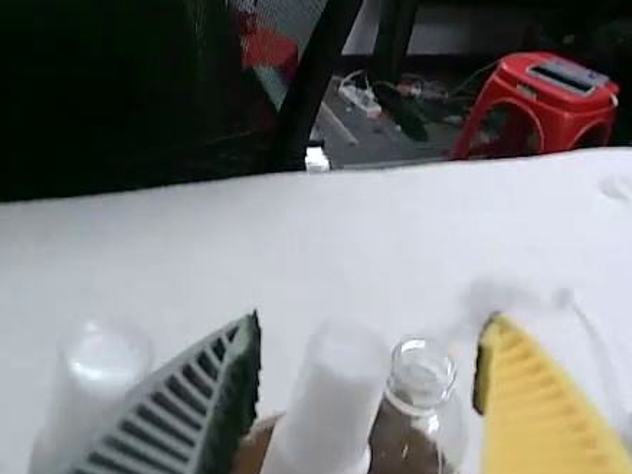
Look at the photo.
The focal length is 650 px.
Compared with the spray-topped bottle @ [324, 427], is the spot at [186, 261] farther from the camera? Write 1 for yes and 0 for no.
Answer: 1
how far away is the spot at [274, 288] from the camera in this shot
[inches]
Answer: Seen from the camera, the spot at [274, 288] lies at a depth of 14.2 in.
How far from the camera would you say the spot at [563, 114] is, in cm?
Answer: The range from the camera to the spot at [563, 114] is 136.0 cm.
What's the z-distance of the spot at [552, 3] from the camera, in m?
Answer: The spot at [552, 3] appears at a camera distance of 2.027 m.
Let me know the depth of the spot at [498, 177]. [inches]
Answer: The camera is separated from the spot at [498, 177] by 19.3 in.
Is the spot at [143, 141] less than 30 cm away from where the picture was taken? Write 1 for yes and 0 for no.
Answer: 0
